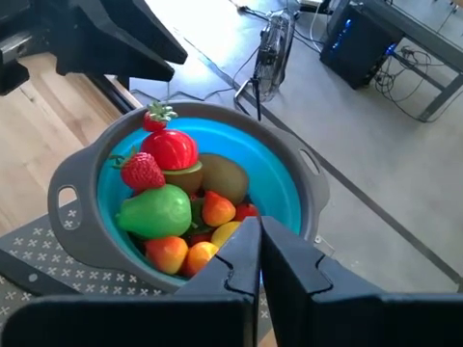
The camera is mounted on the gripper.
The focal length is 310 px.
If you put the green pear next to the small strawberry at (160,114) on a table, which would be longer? The green pear.
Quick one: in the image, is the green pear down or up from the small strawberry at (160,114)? Down.
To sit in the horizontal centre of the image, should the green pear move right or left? Right.
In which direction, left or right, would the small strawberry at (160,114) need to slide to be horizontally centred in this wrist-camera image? Right.
